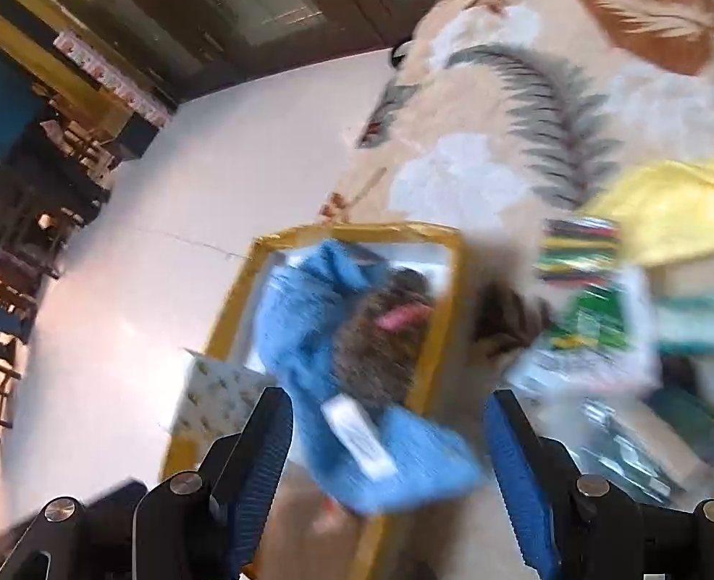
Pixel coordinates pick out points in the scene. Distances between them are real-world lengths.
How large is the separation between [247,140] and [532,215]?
1.45m

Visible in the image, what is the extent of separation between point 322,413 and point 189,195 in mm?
1589

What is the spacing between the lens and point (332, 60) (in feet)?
4.72

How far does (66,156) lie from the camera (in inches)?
90.01

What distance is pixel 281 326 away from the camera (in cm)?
25.9

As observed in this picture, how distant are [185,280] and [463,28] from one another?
3.890ft

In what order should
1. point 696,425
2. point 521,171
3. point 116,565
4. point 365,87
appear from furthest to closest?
point 365,87 → point 521,171 → point 696,425 → point 116,565

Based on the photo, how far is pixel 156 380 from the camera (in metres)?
1.22

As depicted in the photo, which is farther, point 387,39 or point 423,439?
point 387,39

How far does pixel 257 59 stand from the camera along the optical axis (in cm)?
169.0

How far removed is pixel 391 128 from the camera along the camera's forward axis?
1.198 ft

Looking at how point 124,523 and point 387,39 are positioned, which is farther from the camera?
point 387,39

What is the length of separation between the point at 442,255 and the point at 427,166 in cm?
9.3

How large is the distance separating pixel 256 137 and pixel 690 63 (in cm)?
145.1

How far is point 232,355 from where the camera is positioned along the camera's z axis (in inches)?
13.23

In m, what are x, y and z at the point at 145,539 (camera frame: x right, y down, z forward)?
(-0.037, 0.042, 0.061)

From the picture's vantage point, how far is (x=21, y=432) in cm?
196.3

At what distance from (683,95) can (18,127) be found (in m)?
2.75

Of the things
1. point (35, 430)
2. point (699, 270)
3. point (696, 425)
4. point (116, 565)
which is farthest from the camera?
point (35, 430)

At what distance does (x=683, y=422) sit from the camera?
0.15m

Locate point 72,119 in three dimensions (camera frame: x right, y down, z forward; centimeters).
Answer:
(-180.8, -106.3, 225.7)

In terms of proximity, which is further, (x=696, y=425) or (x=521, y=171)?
(x=521, y=171)

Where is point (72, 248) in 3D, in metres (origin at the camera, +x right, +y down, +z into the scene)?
(-1.888, -0.278, 2.515)
